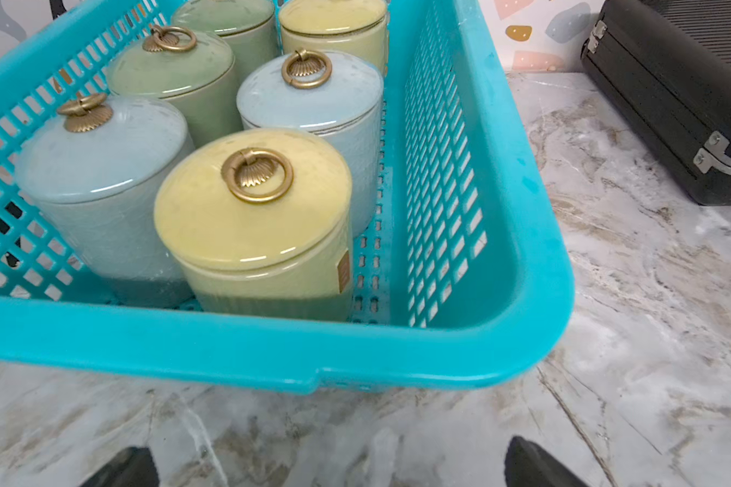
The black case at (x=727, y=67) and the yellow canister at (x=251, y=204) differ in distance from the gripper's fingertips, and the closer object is the yellow canister.
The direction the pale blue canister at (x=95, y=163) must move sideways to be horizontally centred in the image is right.
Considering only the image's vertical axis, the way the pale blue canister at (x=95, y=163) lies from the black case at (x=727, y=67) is down.
